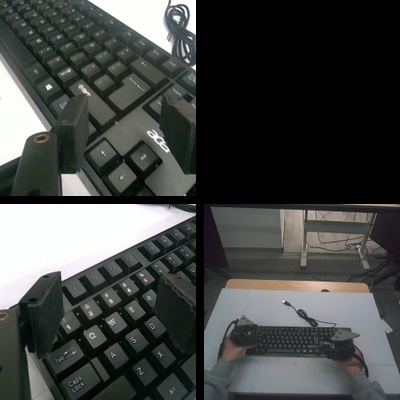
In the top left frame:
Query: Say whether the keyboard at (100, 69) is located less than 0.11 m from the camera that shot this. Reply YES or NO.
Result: NO.
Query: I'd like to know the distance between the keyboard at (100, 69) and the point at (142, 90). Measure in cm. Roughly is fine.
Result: 4 cm.
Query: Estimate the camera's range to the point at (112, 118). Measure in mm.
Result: 131 mm.
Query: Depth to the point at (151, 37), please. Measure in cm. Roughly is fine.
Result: 22 cm.
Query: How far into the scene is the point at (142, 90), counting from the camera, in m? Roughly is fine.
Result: 0.14 m.
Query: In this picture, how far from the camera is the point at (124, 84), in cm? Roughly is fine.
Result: 15 cm.
